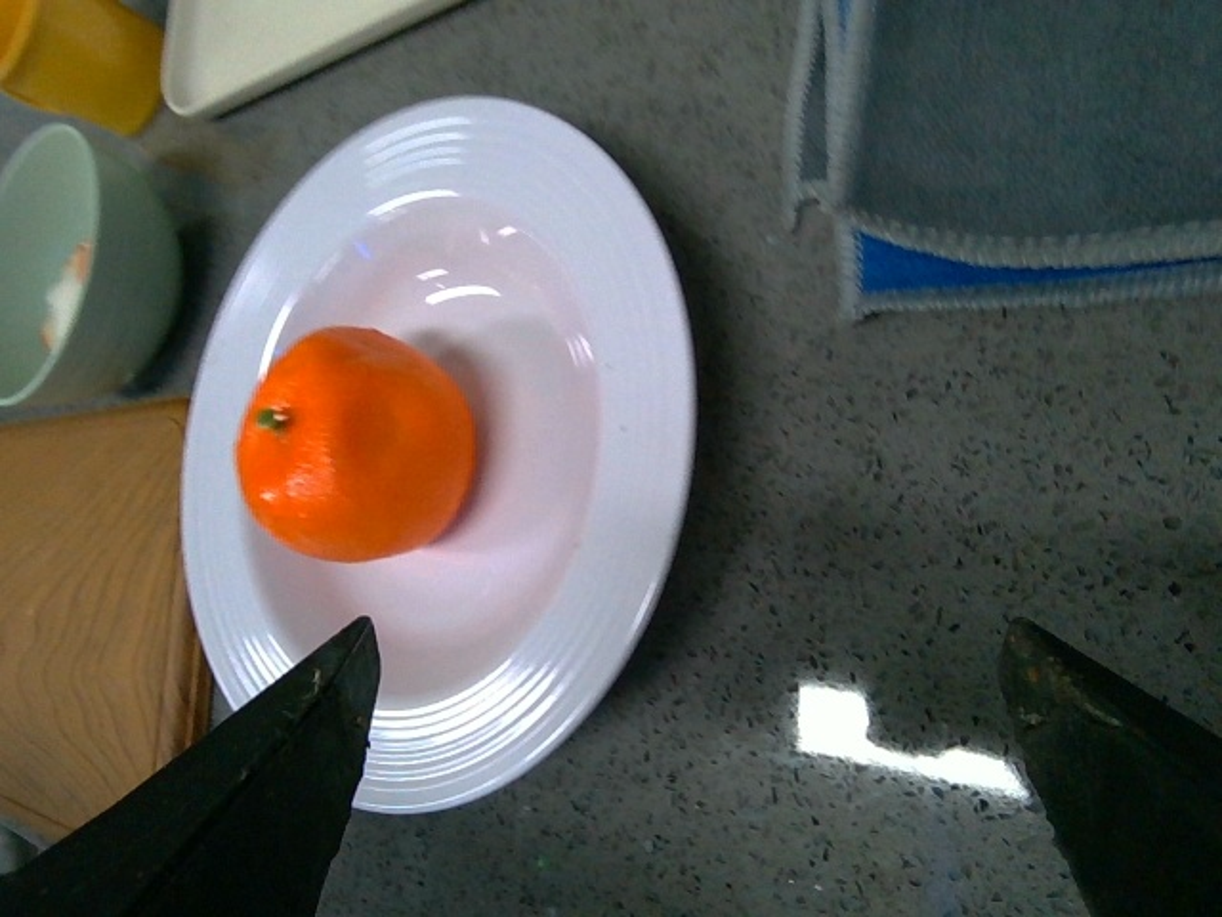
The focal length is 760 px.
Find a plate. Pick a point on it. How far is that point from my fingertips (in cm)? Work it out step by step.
Where the fingertips would meet: pixel (671, 638), depth ≈ 10.0 cm
Plate: pixel (472, 230), depth ≈ 25.1 cm
Forward = object depth - fingertip depth = 25.1 - 10.0 = 15.1 cm
Right of the fingertips ≈ -5.4 cm
Down from the fingertips ≈ -10.1 cm
Straight-line distance = √(forward² + right² + down²) = √(15.1² + (-5.4)² + (-10.1)²) = 19.0 cm
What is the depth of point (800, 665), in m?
0.19
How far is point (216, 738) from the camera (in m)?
0.08
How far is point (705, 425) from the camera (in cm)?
21.8
